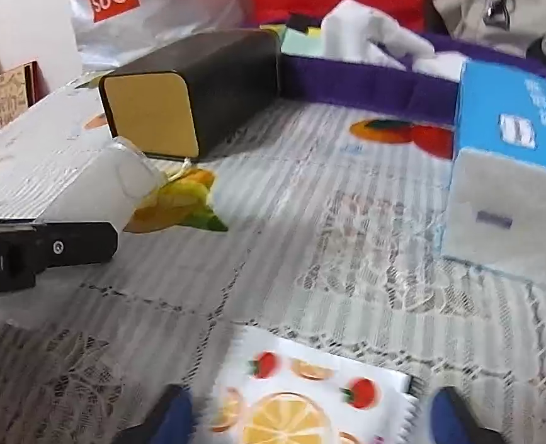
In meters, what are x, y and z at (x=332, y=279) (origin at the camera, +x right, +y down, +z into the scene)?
(0.024, 0.023, 0.154)

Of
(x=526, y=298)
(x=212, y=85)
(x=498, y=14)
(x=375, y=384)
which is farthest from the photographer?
(x=498, y=14)

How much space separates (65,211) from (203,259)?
7.0cm

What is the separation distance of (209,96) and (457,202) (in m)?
0.16

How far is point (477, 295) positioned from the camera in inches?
5.51

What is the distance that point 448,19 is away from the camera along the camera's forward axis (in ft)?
1.41

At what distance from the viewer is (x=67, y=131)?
13.24 inches

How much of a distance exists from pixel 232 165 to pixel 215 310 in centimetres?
11.5

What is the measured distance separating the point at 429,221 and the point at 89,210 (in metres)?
0.17

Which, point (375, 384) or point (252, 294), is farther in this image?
point (252, 294)

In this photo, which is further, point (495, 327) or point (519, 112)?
point (519, 112)

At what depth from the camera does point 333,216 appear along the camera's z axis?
189 mm

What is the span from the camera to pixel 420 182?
0.696 feet

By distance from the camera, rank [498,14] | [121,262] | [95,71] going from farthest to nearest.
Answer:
[95,71] > [498,14] > [121,262]

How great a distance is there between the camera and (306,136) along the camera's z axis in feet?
0.86

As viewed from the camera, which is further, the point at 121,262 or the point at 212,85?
the point at 212,85

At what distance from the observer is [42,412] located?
0.11 metres

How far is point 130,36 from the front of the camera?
464mm

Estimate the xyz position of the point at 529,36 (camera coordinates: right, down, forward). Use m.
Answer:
(0.291, -0.239, 0.351)

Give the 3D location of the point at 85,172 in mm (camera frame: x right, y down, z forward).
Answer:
(-92, -27, 174)

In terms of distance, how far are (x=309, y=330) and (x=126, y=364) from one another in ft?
0.23

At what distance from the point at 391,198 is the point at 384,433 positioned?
0.426ft

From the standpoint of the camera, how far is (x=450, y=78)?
25.6 cm
